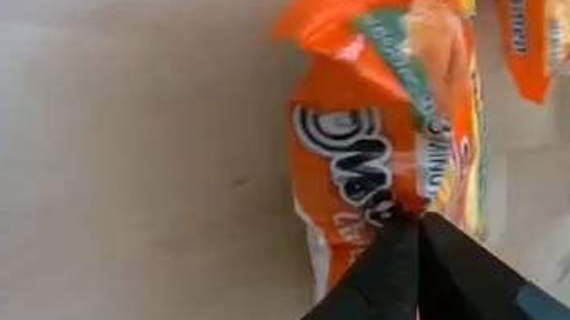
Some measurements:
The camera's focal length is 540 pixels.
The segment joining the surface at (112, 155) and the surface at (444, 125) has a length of 7.1 centimetres.
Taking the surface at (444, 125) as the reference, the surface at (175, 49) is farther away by 3.1 centimetres.
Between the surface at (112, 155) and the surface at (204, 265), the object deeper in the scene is the surface at (204, 265).
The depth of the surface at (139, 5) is 12.4 centimetres.
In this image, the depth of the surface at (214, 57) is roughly 14.1 centimetres.
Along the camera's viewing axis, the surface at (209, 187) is 14.4 centimetres out.
